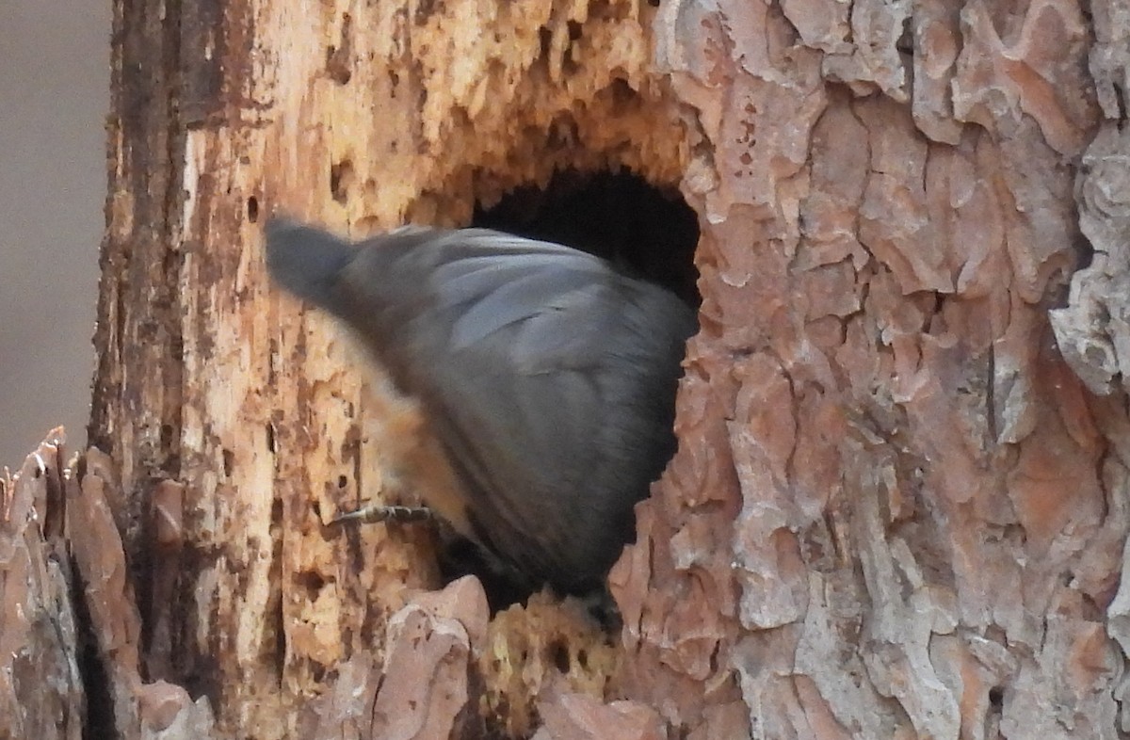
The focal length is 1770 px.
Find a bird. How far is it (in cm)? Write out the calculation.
Pixel: (512, 379)
Opposite edges: (275, 217), (634, 502)
Span in the image = √((634 - 275)² + (502 - 217)²) = 458 px
Real span ≈ 7.3 cm
Depth = focal length × real span / span in the image = 1770 × 7.3 / 458 = 28.2 cm
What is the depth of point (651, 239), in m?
0.40
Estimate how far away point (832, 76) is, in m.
0.27
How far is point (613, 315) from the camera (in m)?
0.29
